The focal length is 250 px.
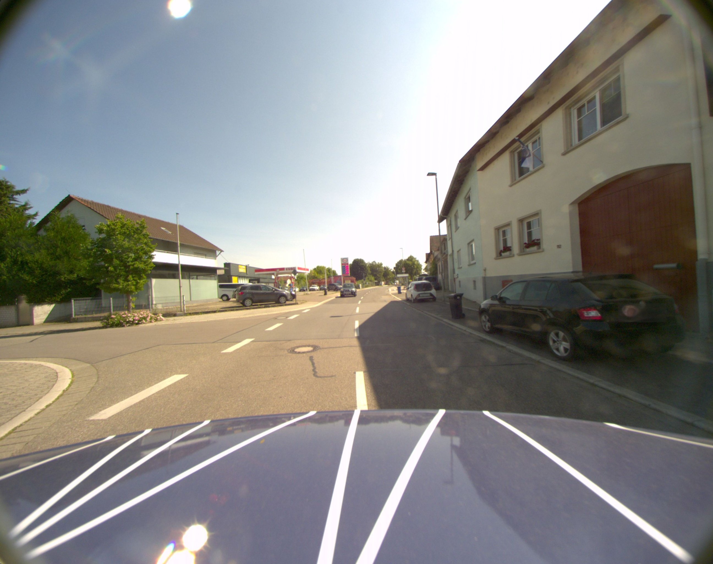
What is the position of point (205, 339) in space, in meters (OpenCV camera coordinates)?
(-5.16, 1.85, 8.47)

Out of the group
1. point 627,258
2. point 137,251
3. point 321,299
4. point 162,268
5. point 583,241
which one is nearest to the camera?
point 627,258

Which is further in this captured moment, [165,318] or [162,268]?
[162,268]

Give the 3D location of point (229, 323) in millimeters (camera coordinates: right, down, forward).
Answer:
(-6474, 1920, 12599)

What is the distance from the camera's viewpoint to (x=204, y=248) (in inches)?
1208

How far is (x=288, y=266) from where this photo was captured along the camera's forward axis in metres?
44.3

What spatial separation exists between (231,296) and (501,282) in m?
26.5

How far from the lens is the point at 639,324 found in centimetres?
356

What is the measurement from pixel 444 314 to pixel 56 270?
24.8 metres

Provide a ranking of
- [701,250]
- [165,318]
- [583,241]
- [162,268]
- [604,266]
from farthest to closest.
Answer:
[162,268], [165,318], [583,241], [604,266], [701,250]

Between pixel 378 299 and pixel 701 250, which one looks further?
pixel 378 299

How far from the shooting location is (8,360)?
6.99 metres

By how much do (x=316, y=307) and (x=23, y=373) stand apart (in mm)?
13876

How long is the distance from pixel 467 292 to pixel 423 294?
2773mm

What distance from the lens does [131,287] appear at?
1342cm

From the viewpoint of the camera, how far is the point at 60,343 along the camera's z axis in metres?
9.08

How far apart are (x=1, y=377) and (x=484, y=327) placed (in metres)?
11.2

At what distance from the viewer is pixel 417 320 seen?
10.8 metres

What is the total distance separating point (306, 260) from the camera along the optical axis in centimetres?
3978

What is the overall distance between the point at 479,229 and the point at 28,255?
90.6 ft

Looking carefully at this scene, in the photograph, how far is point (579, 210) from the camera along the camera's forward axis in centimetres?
737

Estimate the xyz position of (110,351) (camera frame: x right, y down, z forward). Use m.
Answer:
(-7.28, 1.96, 7.36)

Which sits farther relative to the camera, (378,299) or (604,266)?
(378,299)
